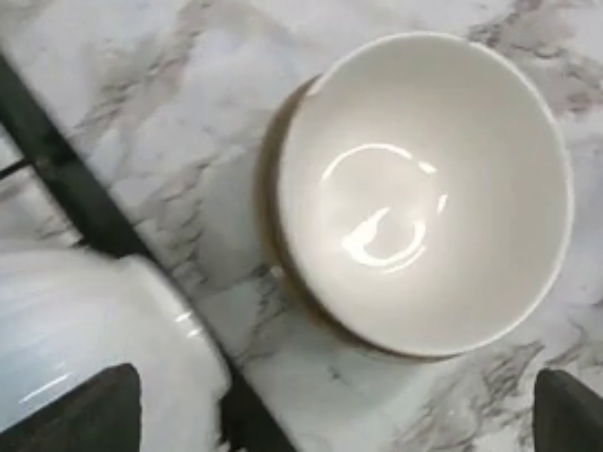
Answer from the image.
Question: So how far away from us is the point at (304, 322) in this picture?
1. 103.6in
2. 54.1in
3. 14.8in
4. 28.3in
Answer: 3

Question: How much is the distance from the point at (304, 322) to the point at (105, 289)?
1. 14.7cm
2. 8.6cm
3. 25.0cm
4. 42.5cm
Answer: 1

